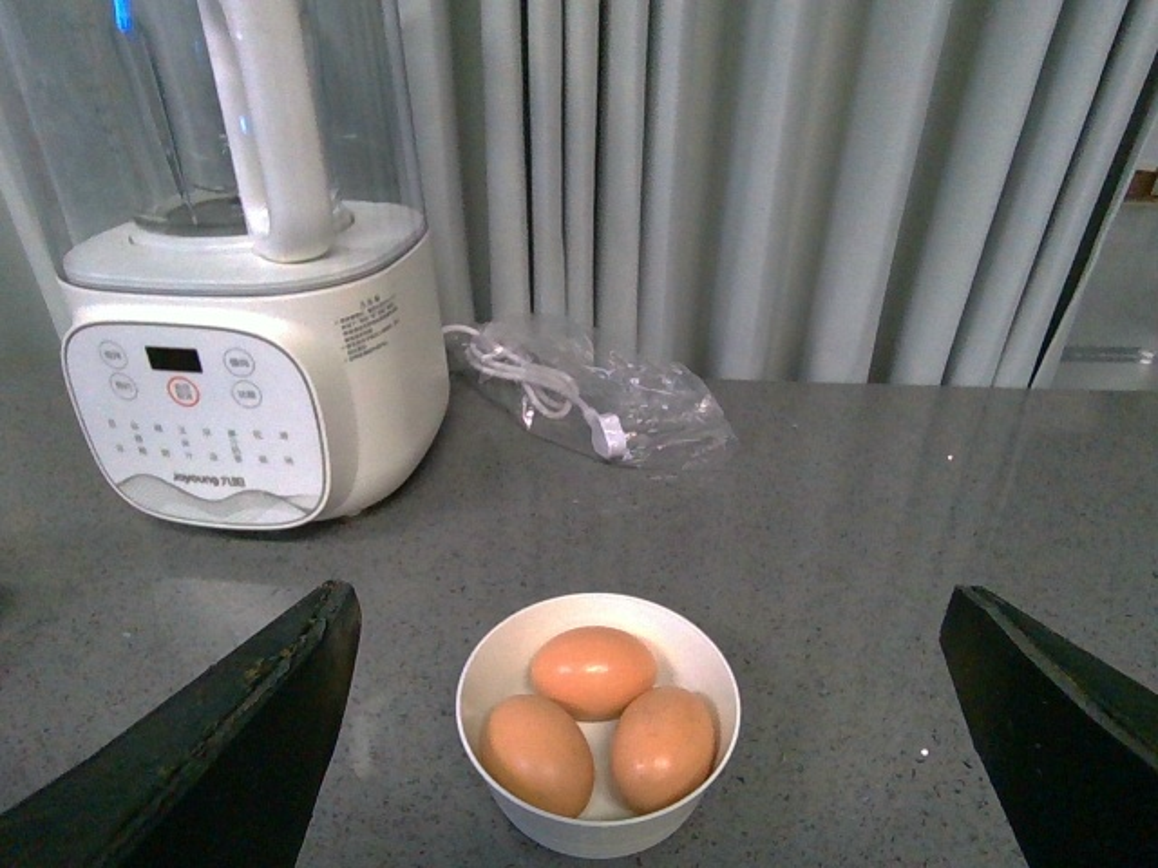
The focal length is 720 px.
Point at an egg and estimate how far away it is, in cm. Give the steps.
Pixel: (592, 669)
Endpoints: (557, 700), (630, 635)
Size in pixels = √((630 - 557)² + (700 - 635)²) = 98 px
True size ≈ 4.5 cm
Distance = focal length × true size / size in pixels = 720 × 4.5 / 98 = 33.1 cm
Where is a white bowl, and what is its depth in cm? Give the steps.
Pixel: (496, 673)
Endpoints: (501, 622), (690, 811)
Size in pixels = √((690 - 501)² + (811 - 622)²) = 267 px
True size ≈ 11.5 cm
Distance = focal length × true size / size in pixels = 720 × 11.5 / 267 = 31.0 cm
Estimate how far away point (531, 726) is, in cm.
29.0
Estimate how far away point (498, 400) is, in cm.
62.3
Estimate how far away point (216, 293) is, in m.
0.37
